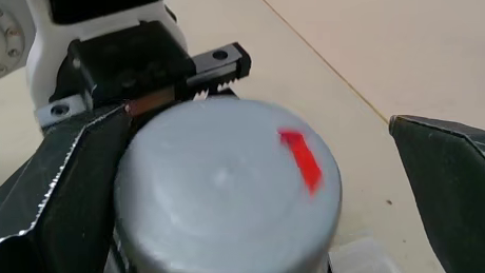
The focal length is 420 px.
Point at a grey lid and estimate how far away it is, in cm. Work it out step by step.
Location: (215, 205)
Edge pixels: (115, 184), (340, 202)
Apparent span = √((340 - 115)² + (202 - 184)²) = 226 px
Actual span ≈ 4.5 cm
Distance = focal length × actual span / apparent span = 420 × 4.5 / 226 = 8.4 cm
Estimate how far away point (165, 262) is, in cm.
7.2
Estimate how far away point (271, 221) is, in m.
0.08
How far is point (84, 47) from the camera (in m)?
0.14
